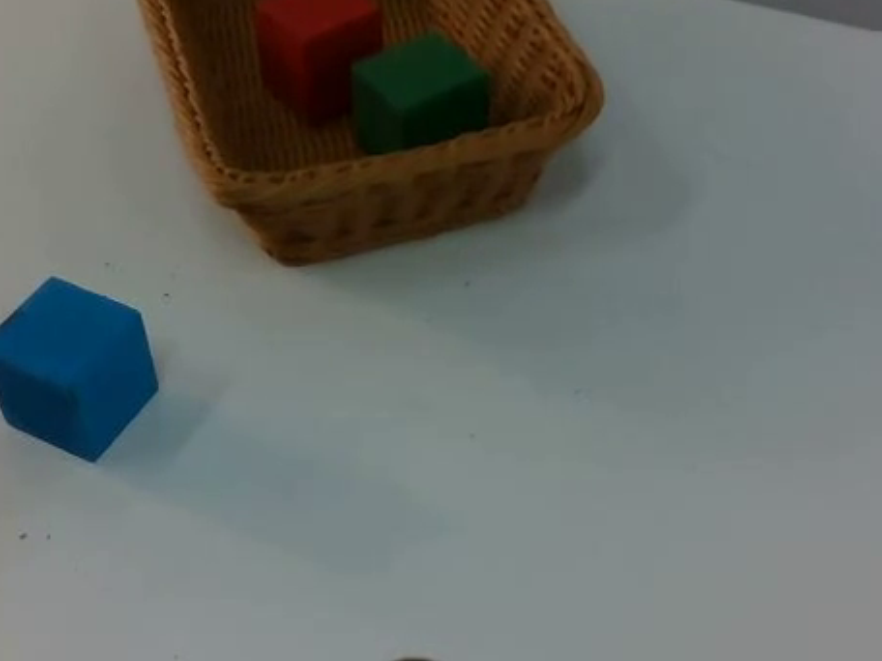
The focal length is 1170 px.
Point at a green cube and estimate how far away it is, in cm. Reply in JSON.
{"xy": [418, 95], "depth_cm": 55.4}
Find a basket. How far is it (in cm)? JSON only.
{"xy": [316, 201], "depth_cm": 53.0}
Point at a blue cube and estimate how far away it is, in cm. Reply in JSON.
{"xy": [66, 362], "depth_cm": 47.5}
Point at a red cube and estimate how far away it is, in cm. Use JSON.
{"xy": [320, 24], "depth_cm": 60.0}
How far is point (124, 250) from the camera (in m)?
0.592
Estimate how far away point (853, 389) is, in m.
0.506
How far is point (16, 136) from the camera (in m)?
0.660
